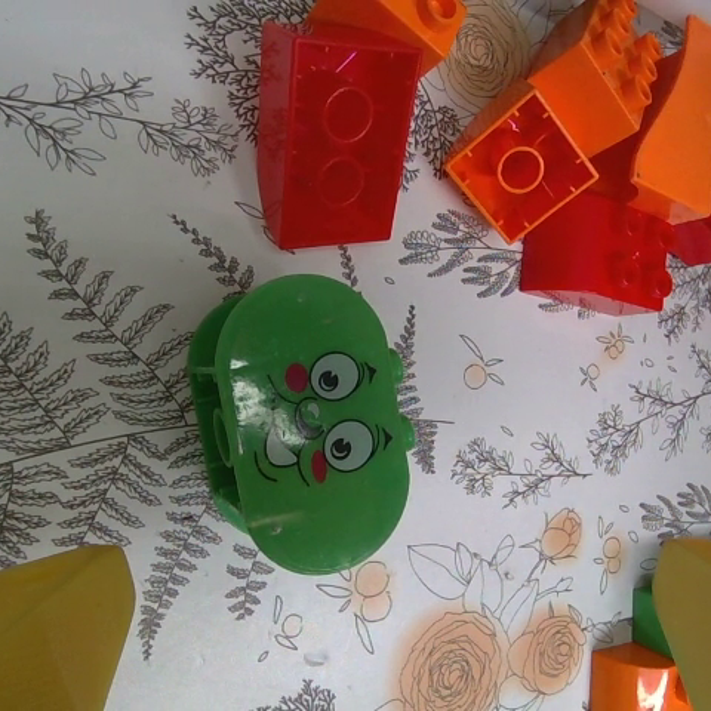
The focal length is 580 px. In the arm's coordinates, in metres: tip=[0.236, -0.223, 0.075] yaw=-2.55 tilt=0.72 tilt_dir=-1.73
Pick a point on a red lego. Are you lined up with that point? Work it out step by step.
Red lego: pixel (338, 85)
Spot straight below the gripper: (321, 529)
Error right in the picture ≈ 0.006 m
Error up in the picture ≈ 0.096 m
Picture right, in the arm's axes = (cos(yaw), sin(yaw)) = (cos(-2.55), sin(-2.55)) = (-0.830, -0.558)
Picture up, in the arm's axes = (-sin(yaw), cos(yaw)) = (0.558, -0.830)
Move = error right × picture right + error up × picture up = 0.006 × (-0.830, -0.558) + 0.096 × (0.558, -0.830) = (0.049, -0.083) m
Target = tip + move = (0.236, -0.223) + (0.049, -0.083) = (0.285, -0.306) m
Length of the move = √(0.049² + (-0.083)²) = 0.096 m
Lined up (within 0.02 m)? 0.096 ≥ 0.02, so no
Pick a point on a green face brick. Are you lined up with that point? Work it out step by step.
Green face brick: pixel (295, 374)
Spot straight below the gripper: (321, 529)
Error right in the picture ≈ -0.006 m
Error up in the picture ≈ 0.033 m
Picture right, in the arm's axes = (cos(yaw), sin(yaw)) = (cos(-2.55), sin(-2.55)) = (-0.830, -0.558)
Picture up, in the arm's axes = (-sin(yaw), cos(yaw)) = (0.558, -0.830)
Move = error right × picture right + error up × picture up = -0.006 × (-0.830, -0.558) + 0.033 × (0.558, -0.830) = (0.023, -0.024) m
Target = tip + move = (0.236, -0.223) + (0.023, -0.024) = (0.259, -0.247) m
Length of the move = √(0.023² + (-0.024)²) = 0.033 m
Lined up (within 0.02 m)? 0.033 ≥ 0.02, so no
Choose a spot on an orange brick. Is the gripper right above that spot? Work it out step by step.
Orange brick: pixel (594, 70)
Spot straight below the gripper: (321, 529)
Error right in the picture ≈ 0.082 m
Error up in the picture ≈ 0.117 m
Picture right, in the arm's axes = (cos(yaw), sin(yaw)) = (cos(-2.55), sin(-2.55)) = (-0.830, -0.558)
Picture up, in the arm's axes = (-sin(yaw), cos(yaw)) = (0.558, -0.830)
Move = error right × picture right + error up × picture up = 0.082 × (-0.830, -0.558) + 0.117 × (0.558, -0.830) = (-0.003, -0.143) m
Target = tip + move = (0.236, -0.223) + (-0.003, -0.143) = (0.233, -0.366) m
Length of the move = √((-0.003)² + (-0.143)²) = 0.143 m
Lined up (within 0.02 m)? 0.143 ≥ 0.02, so no
